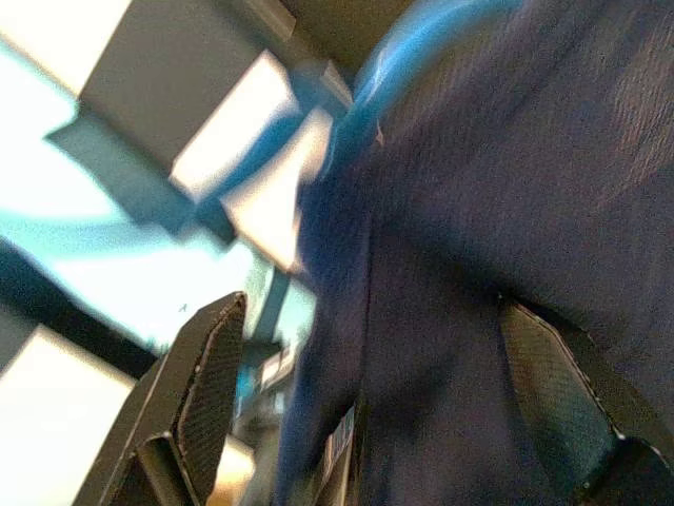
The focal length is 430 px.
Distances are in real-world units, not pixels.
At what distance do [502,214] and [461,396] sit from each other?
0.048 meters

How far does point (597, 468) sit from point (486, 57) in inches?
3.35

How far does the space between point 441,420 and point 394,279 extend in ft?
0.140

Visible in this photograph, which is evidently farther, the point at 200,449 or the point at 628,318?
the point at 628,318

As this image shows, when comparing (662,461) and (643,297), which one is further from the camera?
(643,297)

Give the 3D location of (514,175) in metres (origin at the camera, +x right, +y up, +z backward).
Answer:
(0.043, 0.018, -0.102)

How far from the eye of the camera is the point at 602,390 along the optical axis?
0.073m

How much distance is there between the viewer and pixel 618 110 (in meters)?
0.100

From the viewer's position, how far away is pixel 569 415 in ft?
0.258

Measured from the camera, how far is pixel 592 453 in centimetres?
7.3

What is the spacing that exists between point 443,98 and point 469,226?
2.8 centimetres

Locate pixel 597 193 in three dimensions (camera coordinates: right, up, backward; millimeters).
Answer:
(65, 15, -104)

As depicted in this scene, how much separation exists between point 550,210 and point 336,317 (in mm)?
60

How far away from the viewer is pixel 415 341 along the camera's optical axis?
107 millimetres

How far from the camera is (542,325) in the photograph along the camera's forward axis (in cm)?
9.1

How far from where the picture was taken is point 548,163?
102 mm

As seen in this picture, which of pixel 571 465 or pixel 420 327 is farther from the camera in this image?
pixel 420 327

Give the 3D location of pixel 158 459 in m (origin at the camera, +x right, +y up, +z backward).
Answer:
(-0.029, -0.033, -0.067)

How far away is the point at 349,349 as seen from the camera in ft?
0.350

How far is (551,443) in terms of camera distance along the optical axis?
8.5 centimetres

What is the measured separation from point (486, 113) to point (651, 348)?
0.241 ft
